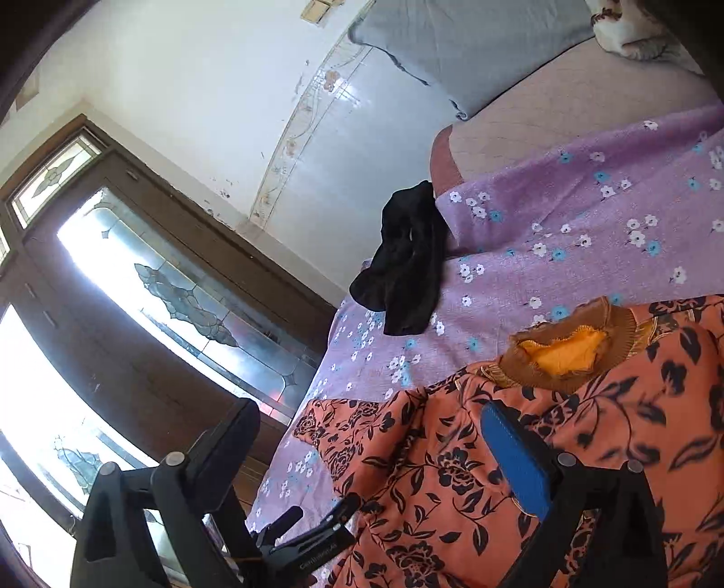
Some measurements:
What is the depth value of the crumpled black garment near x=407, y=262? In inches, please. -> 22.1 inches.
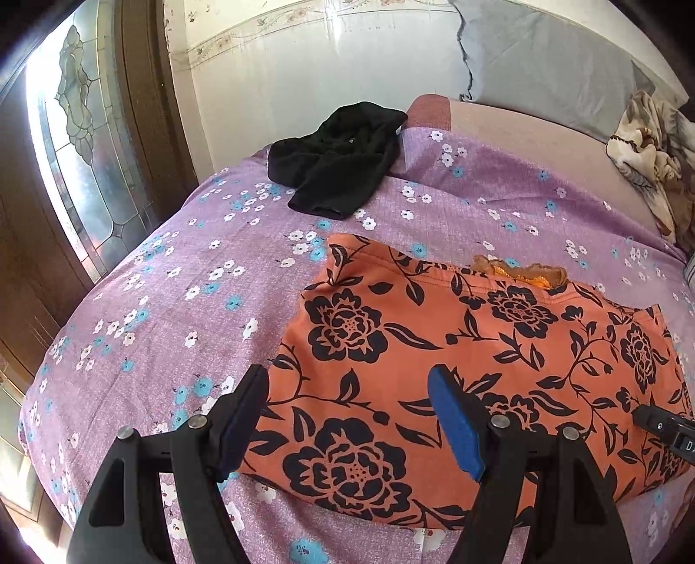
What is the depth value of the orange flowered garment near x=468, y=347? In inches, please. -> 7.8 inches.
